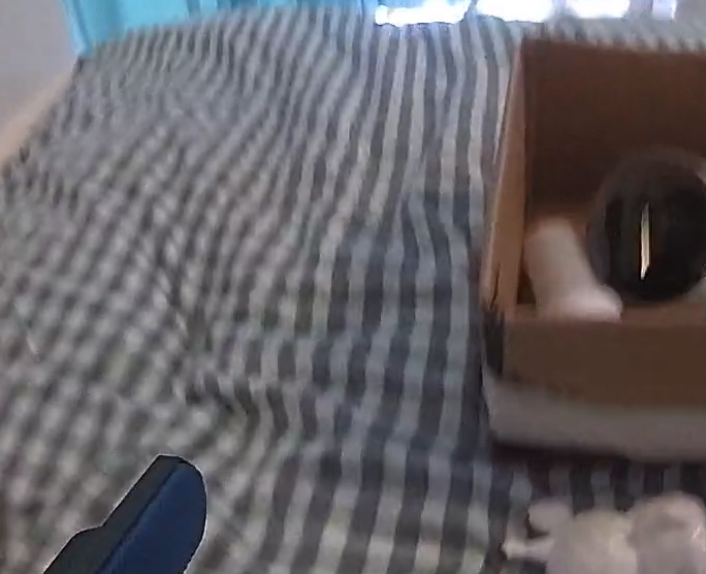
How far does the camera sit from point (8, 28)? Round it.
64 cm.
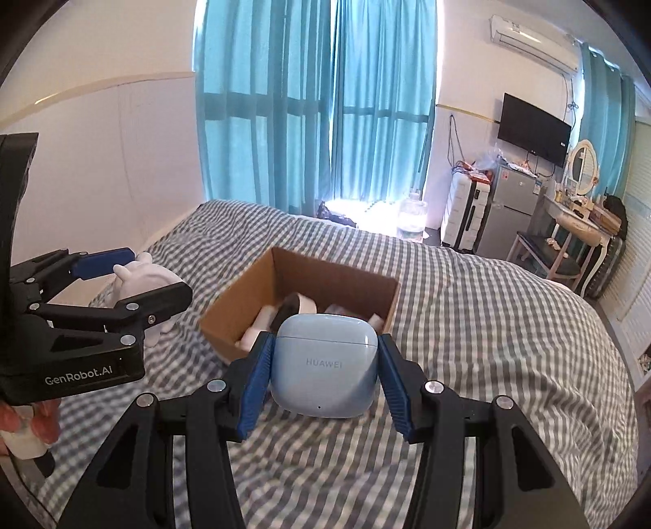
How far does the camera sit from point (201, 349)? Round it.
35 cm.
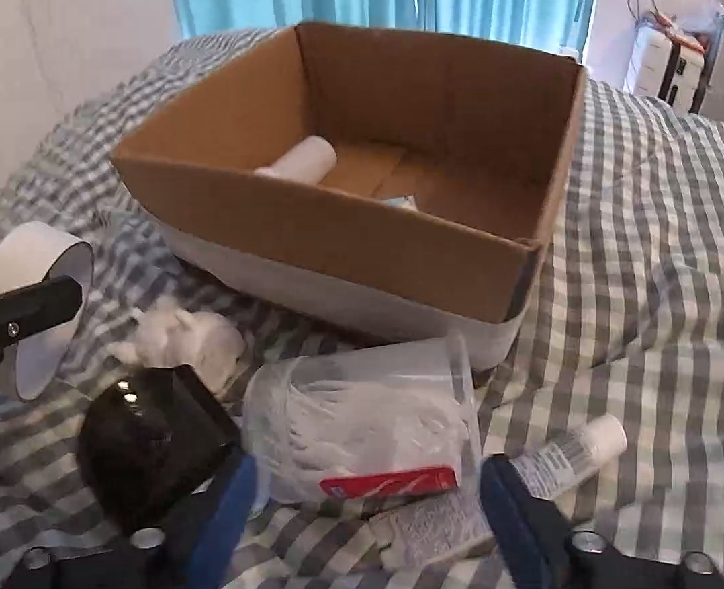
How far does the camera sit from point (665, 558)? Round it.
9 cm.
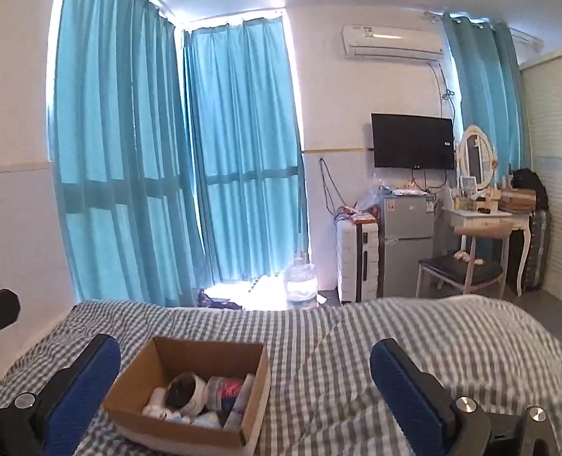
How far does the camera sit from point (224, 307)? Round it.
218 cm.
